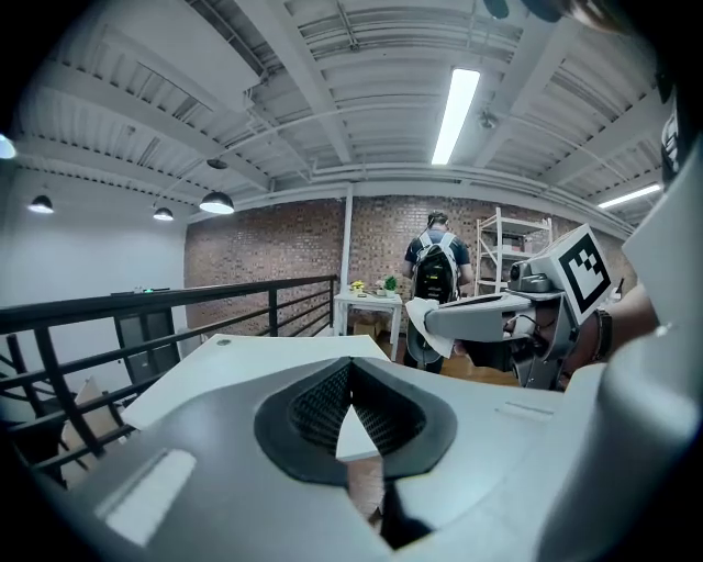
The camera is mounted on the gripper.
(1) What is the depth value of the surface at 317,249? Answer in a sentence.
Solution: The surface at 317,249 sits about 2.95 m away.
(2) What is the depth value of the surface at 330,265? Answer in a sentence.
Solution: The surface at 330,265 sits about 2.91 m away.
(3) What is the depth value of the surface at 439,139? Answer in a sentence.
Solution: The surface at 439,139 sits about 1.22 m away.
